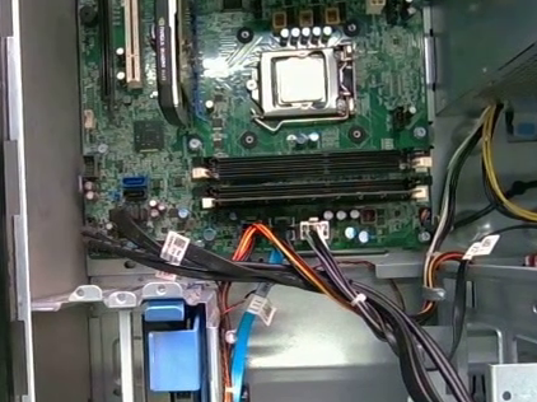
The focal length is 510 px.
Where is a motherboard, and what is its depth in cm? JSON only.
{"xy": [252, 82], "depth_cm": 35.4}
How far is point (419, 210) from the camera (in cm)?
34.7
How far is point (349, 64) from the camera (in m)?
0.350
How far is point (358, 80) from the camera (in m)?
0.351
